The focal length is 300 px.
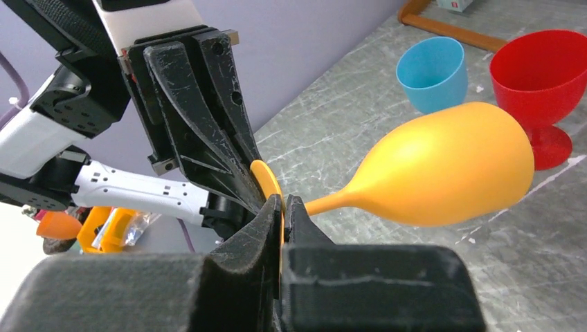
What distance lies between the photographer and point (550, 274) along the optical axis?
344 mm

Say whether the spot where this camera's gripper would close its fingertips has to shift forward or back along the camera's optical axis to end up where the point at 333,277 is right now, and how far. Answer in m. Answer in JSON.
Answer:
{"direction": "back", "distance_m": 0.117}

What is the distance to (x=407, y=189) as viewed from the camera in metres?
0.180

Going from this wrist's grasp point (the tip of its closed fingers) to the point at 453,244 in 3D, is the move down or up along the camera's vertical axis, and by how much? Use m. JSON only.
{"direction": "down", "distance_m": 0.092}

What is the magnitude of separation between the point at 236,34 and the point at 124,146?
2.005 feet

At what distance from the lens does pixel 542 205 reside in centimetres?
38.0

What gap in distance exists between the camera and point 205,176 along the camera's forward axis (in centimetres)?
22.6

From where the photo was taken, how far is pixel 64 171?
0.436m

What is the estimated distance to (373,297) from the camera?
31 mm

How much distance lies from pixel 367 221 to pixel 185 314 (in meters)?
0.494

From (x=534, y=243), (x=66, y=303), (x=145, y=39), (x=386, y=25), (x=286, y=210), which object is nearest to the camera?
(x=66, y=303)

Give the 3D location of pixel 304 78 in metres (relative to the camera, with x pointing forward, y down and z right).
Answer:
(0.763, -0.219, 0.015)

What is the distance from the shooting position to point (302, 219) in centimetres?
11.0

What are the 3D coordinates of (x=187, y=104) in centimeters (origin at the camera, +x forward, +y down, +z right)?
(18.2, -3.6, -6.8)

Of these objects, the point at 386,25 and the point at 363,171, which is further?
the point at 386,25

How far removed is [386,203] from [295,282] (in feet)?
0.535

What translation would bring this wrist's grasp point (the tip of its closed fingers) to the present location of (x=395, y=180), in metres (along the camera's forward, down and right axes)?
(0.032, -0.009, 0.064)

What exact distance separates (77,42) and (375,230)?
0.439 m

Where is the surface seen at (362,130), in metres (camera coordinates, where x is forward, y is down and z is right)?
(0.600, -0.068, 0.127)

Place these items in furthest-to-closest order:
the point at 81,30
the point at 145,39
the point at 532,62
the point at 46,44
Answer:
the point at 46,44 → the point at 532,62 → the point at 81,30 → the point at 145,39

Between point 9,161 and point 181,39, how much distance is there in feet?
1.135

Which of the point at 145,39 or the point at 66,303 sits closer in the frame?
the point at 66,303

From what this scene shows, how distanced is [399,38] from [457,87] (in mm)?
350

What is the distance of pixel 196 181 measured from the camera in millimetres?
225

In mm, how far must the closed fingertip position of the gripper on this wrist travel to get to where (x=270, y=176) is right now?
41

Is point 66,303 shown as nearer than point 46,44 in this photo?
Yes

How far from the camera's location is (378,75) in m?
0.648
